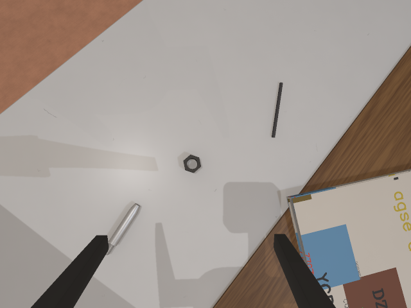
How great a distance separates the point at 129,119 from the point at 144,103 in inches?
0.89

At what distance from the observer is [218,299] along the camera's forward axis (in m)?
0.234

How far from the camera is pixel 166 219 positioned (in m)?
0.239

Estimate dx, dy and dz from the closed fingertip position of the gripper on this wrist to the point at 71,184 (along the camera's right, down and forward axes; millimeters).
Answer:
(-121, -20, 96)

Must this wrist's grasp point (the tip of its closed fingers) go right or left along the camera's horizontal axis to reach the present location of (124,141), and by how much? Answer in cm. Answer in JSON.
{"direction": "left", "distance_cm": 7.3}

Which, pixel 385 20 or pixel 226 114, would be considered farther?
pixel 385 20

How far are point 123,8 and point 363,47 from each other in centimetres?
117.3

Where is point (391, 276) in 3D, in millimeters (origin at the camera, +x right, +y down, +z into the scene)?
(183, 120, 238)

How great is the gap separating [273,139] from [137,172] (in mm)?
145

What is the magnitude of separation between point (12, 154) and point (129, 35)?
166 mm

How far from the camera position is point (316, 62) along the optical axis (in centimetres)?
27.5

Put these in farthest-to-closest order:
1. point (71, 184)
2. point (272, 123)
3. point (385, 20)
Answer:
point (385, 20) → point (272, 123) → point (71, 184)

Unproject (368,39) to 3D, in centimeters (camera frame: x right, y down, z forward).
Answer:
(19.2, -13.5, 28.5)

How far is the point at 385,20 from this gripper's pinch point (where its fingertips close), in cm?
34.3

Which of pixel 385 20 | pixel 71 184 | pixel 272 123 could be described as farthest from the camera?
pixel 385 20

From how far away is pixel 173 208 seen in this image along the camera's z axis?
24.1 centimetres

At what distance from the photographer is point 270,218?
24.9 cm

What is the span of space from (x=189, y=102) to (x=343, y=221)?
7.71 inches

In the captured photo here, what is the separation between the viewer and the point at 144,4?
0.264 metres

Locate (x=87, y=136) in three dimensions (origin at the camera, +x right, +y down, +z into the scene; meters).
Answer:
(-0.117, -0.018, 0.241)

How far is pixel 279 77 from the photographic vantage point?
0.268 m

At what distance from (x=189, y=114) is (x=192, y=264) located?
0.151 m

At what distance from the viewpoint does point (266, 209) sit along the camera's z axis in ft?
0.818

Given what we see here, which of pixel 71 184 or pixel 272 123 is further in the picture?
pixel 272 123

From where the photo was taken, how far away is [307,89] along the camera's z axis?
270mm
